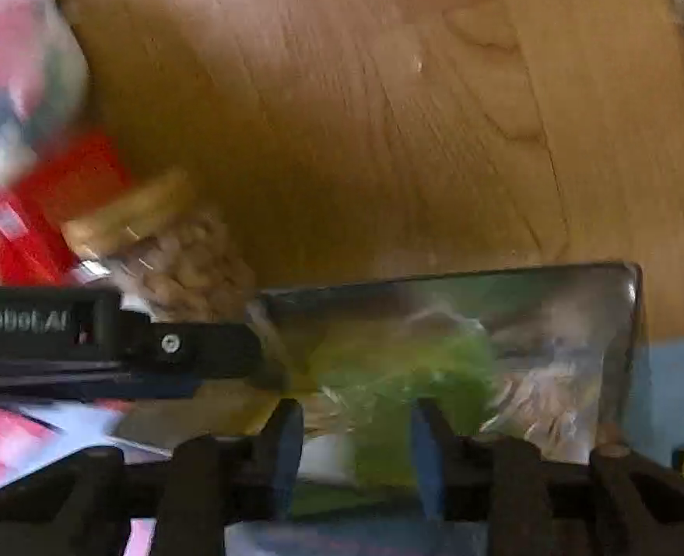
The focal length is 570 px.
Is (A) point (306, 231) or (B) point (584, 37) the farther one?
(A) point (306, 231)

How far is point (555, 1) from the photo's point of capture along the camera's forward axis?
0.262 metres

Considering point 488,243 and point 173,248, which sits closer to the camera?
point 173,248

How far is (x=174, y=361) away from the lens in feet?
0.550

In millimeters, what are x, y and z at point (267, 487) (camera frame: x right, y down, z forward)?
(-12, 34, 91)

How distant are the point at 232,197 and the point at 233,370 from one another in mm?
285

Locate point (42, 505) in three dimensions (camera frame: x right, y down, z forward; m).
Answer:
(-0.044, 0.034, 0.073)

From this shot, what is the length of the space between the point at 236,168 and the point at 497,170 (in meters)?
0.195

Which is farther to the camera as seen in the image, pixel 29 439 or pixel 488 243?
pixel 29 439

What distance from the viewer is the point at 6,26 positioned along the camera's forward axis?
350 millimetres

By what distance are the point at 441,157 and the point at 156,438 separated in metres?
0.236

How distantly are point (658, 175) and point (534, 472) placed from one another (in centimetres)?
26.7

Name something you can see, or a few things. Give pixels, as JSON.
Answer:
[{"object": "box", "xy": [617, 336]}]

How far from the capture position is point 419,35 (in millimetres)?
308

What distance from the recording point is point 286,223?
433 mm

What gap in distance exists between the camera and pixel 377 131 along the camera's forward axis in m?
0.358

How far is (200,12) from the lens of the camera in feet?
1.185

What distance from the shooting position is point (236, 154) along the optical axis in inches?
16.48
